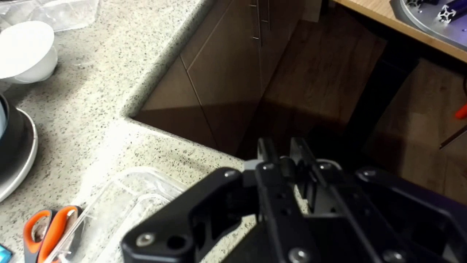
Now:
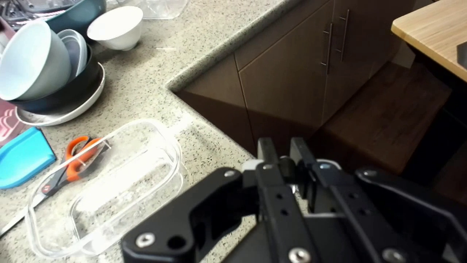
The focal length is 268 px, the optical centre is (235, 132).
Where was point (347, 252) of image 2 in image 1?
on the gripper
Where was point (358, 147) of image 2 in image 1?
[298, 107]
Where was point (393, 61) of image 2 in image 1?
[303, 19]
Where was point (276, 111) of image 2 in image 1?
[226, 98]
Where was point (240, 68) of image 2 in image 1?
[188, 66]
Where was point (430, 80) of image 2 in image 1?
[336, 29]
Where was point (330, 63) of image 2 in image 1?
[259, 35]
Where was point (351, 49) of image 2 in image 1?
[273, 17]
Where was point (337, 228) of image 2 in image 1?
on the gripper
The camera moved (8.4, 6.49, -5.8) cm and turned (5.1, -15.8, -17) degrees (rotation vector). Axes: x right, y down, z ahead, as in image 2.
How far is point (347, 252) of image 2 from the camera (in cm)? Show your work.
Match in image 1: it moves with the camera, so can't triangulate
Depth by eye ≈ 8.1 cm
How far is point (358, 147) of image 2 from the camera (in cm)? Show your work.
Match in image 1: (298, 107)
Lens distortion: small
Corrected for the turn = (298, 107) rotated by (-5.1, 15.8, 17) degrees = (384, 163)
Parallax in x = 384 - 358 = 26 px
Pixels from centre = 384 - 235 = 149 px
Depth = (focal length · move right - pixels from centre · move ahead) / parallax = (268 · 8.4 - 149 · (-5.8)) / 26 = (2251.2 - (-864.2)) / 26 = 3115.4 / 26 = 119.8 cm
